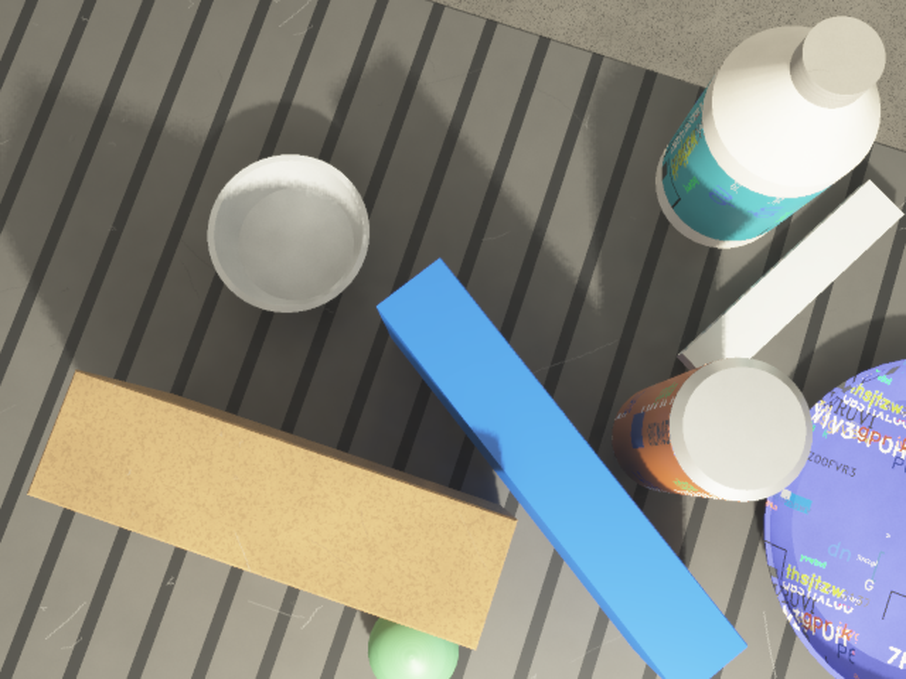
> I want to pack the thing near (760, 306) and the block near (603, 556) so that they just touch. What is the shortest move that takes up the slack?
7.6 cm.
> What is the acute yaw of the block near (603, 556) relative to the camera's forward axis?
38 degrees.
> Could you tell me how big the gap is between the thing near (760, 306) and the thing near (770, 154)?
1.5 cm.
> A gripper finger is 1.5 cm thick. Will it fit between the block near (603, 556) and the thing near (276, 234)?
Yes.
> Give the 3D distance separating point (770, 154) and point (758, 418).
10.8 cm.
